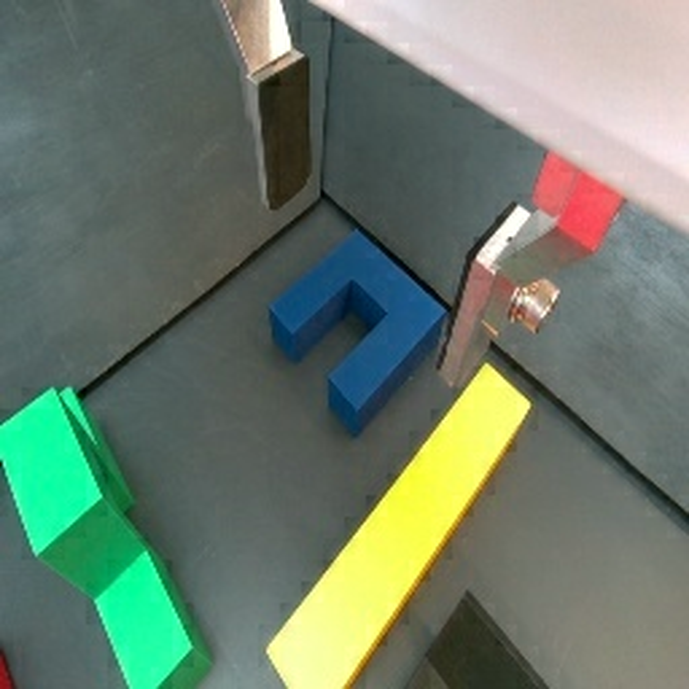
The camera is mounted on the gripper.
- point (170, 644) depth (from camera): 21.0cm
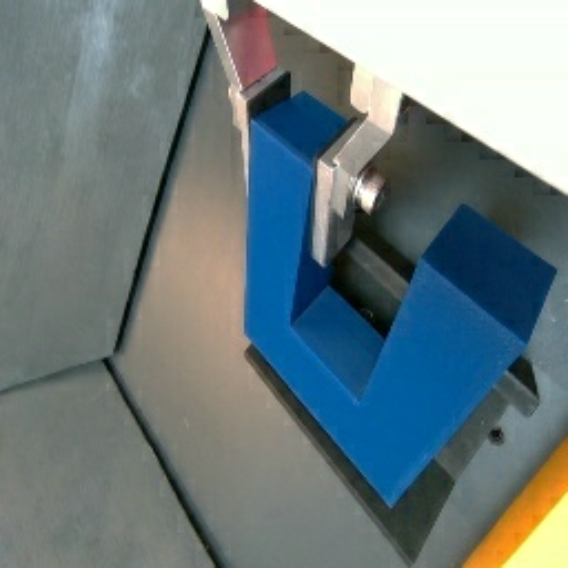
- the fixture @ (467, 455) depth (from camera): 17.4cm
